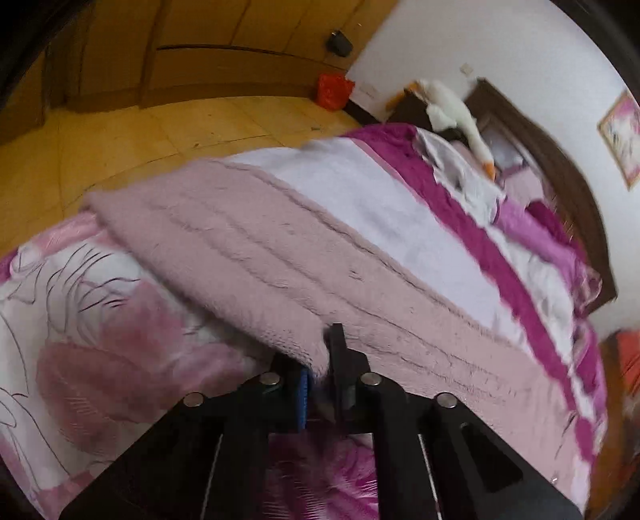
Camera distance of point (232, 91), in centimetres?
107.0 centimetres.

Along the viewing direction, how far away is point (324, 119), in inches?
57.7 inches.

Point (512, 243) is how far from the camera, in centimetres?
41.5 centimetres.

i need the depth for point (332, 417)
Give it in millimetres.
88 millimetres.

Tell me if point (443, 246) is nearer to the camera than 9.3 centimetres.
Nope.

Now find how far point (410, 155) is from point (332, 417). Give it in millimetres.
405 millimetres.

